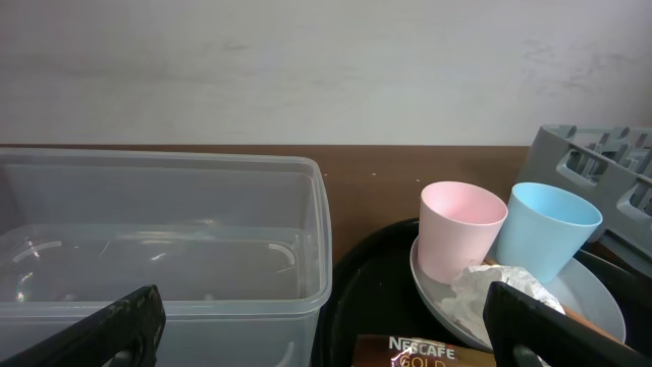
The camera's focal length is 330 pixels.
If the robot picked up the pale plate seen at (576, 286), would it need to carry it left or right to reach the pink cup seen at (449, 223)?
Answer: left
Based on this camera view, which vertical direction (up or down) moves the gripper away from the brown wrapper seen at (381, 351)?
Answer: up
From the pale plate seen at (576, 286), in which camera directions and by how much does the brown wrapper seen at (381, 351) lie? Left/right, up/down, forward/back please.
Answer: left by 211 mm, down by 25 mm, back by 77 mm
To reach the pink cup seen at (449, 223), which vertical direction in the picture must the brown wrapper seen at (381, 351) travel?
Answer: up
